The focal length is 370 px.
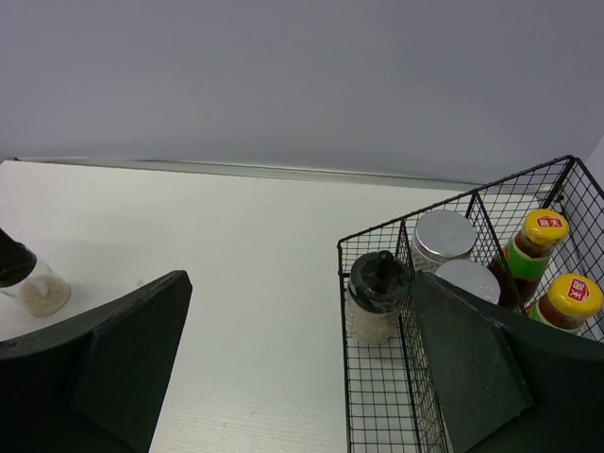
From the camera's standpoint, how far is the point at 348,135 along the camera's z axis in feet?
2.15

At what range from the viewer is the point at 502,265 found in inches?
13.26

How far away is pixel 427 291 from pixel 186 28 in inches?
22.77

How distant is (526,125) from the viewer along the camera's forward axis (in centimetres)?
56.6

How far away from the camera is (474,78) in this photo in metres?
0.53

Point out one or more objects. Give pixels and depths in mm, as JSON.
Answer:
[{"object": "lone jar", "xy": [25, 280], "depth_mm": 506}]

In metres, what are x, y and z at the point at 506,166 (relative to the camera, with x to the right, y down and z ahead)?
(0.356, -0.100, 0.633)

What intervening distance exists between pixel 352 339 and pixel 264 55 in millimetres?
437

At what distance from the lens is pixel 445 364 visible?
4.42 inches

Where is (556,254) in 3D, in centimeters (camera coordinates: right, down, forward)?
(38.7, 4.4, 55.2)

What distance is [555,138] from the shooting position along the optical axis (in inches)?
22.53

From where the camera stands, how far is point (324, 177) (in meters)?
0.71

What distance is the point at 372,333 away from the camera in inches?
16.69

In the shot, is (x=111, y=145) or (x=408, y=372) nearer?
(x=408, y=372)

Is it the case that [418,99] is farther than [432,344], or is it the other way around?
[418,99]

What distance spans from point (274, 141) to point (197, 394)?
0.45 m

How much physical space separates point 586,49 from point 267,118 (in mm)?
466

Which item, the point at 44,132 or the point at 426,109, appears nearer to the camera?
the point at 426,109
